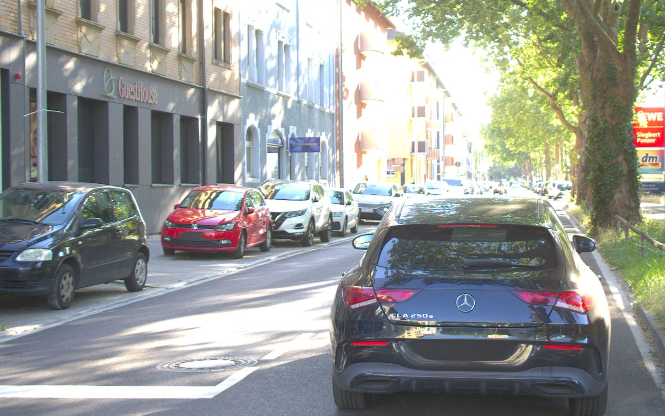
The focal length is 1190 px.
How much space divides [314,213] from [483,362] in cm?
2187

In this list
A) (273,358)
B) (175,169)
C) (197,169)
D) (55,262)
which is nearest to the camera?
(273,358)

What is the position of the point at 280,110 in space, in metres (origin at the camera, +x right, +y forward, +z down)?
(-1.89, 45.09, -3.53)

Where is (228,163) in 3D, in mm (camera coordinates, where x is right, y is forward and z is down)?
(-3380, 39266, -1320)

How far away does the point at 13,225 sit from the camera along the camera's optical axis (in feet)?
49.0

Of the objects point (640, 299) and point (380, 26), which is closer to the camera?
point (640, 299)

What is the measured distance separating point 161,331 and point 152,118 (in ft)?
62.0

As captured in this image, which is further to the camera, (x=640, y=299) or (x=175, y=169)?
(x=175, y=169)

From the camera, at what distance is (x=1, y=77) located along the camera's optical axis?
2304 cm

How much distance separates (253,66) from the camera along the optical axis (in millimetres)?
41164

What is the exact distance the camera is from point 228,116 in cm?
3745

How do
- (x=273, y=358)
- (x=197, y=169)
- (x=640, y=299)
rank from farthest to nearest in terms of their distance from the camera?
1. (x=197, y=169)
2. (x=640, y=299)
3. (x=273, y=358)

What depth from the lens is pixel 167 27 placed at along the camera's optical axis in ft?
108

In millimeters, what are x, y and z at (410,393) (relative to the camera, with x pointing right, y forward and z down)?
(458, 6726, 1067)

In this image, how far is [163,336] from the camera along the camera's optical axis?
40.1 ft

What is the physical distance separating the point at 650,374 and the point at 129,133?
21.1 meters

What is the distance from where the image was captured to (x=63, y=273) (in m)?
14.4

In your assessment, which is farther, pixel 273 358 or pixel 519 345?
pixel 273 358

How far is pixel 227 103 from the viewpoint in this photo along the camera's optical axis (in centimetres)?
3748

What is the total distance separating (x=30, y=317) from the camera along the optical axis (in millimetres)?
14182

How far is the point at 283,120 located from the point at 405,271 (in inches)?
1536

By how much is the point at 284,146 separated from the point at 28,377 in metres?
38.4

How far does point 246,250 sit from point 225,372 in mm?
14299
